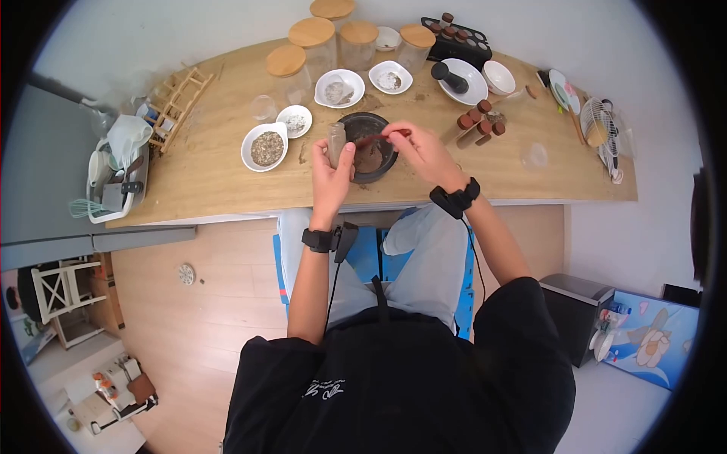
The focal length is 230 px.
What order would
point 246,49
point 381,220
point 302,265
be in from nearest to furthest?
point 302,265 < point 246,49 < point 381,220

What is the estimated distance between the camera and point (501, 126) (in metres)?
0.41

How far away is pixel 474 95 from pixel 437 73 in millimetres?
136

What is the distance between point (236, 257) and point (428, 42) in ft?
4.65

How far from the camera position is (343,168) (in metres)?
0.35

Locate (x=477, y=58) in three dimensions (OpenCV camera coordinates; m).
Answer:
(0.350, -0.480, 0.461)

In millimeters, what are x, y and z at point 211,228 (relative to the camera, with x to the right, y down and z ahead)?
(-897, 13, 1267)

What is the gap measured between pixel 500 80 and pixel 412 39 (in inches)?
12.61

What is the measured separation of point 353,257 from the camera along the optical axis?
3.525ft

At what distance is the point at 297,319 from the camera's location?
36.2 cm

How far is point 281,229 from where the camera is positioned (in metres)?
0.61

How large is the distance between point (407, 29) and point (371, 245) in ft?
2.93

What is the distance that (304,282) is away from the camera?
0.37 meters

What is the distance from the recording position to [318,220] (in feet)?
1.18

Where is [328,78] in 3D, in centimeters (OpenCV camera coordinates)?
(-5.9, -35.1, 46.7)

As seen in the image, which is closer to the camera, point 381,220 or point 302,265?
point 302,265

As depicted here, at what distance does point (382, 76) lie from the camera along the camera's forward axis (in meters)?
0.51

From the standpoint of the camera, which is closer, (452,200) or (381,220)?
(452,200)

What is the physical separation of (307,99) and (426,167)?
1.199 feet

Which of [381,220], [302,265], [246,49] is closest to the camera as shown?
[302,265]

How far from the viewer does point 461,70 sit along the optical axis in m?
0.46

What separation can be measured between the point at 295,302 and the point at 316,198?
17.7 centimetres
